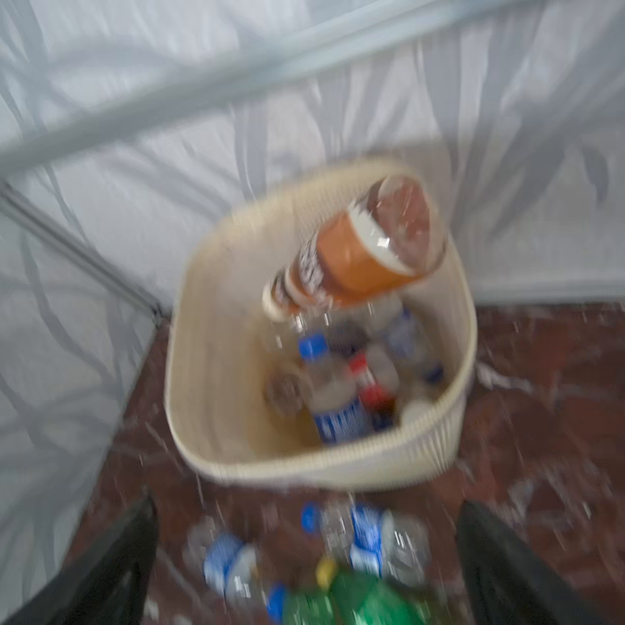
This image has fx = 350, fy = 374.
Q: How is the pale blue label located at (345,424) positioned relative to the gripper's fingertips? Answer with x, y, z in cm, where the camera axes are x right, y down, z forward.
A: (4.6, 5.9, 28.2)
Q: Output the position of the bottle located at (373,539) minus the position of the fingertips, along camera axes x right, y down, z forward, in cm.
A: (8.2, 19.1, 31.0)
